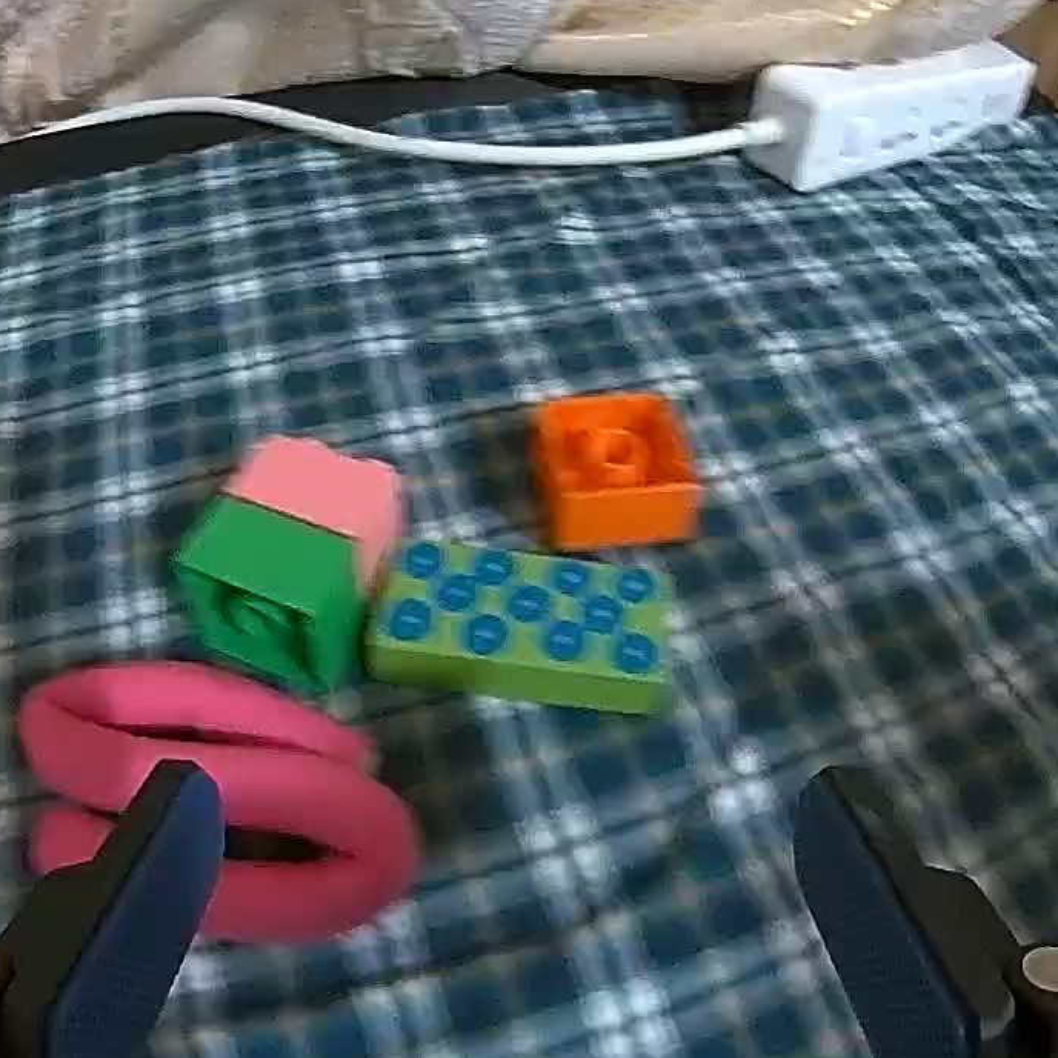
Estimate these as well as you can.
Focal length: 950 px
Counting objects from the left edge of the photo, would the orange block at pixel 615,474 be counted before the pink cube at pixel 289,474?
no

If you reflected this image in a mirror held along its bottom edge, would the reflection show the orange block at pixel 615,474 to the right or left of the pink cube at pixel 289,474?
right

